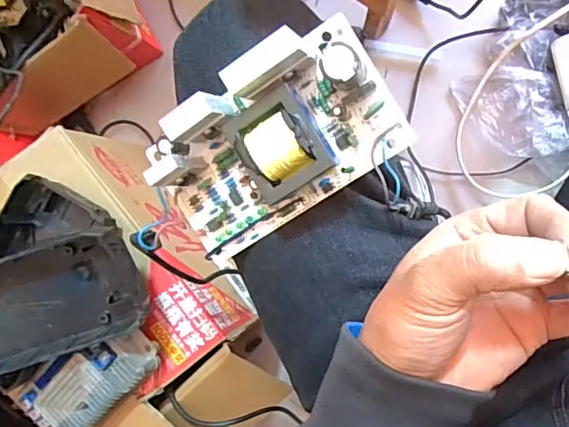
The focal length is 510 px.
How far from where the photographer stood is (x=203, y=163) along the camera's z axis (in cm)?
34.5

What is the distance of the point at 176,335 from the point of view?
57.9cm

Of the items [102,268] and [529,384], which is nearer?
[529,384]

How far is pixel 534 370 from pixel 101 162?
523 millimetres

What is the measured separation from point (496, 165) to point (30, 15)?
0.760 m

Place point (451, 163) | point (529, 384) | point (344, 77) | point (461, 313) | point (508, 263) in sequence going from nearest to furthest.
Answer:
point (508, 263), point (461, 313), point (344, 77), point (529, 384), point (451, 163)

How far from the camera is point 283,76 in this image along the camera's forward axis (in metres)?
0.300

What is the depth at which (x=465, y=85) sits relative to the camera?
73.8 centimetres

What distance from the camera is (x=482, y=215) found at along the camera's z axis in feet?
0.800

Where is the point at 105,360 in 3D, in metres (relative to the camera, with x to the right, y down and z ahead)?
(-0.180, 0.152, 0.541)

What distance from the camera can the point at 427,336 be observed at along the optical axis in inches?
8.73

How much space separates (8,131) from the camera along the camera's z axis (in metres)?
0.806

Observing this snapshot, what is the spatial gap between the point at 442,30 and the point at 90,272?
58.6 cm

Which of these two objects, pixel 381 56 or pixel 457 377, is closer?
pixel 457 377

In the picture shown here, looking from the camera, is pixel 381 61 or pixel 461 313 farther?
pixel 381 61

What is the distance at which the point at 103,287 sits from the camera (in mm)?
529

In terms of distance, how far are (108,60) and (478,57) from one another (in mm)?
531

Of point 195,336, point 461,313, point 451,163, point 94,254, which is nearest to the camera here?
point 461,313

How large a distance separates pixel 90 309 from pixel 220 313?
13.8 centimetres

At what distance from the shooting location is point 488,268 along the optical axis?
0.644 ft

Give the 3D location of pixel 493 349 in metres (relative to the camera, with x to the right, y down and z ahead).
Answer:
(0.109, 0.071, 0.250)

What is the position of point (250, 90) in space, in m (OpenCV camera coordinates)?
(-0.018, -0.070, 0.296)

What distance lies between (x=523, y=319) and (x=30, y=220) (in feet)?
1.725
